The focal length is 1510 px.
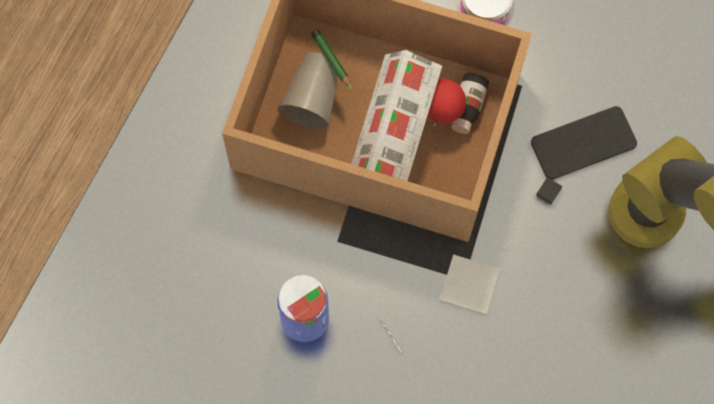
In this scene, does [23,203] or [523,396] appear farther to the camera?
[23,203]

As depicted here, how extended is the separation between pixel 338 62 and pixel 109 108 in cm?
115.9

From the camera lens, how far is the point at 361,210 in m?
2.417

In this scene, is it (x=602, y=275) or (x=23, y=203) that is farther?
(x=23, y=203)

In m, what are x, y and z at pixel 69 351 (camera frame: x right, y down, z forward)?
(-0.446, 0.232, 2.348)

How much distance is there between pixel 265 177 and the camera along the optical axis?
2417 mm

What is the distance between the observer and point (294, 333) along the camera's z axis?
2.302m

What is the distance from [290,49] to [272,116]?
122 millimetres

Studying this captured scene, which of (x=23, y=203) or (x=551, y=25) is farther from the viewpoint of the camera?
(x=23, y=203)

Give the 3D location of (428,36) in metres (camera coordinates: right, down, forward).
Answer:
(0.114, -0.265, 2.426)

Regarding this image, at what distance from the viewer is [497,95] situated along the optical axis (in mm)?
2473

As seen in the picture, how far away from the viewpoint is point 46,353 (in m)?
2.346

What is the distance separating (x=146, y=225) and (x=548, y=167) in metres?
0.650

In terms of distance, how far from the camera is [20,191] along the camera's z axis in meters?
3.367

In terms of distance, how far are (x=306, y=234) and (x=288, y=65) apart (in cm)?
29.0

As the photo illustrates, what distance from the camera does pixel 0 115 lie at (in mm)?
3420

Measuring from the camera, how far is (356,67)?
2.486 m
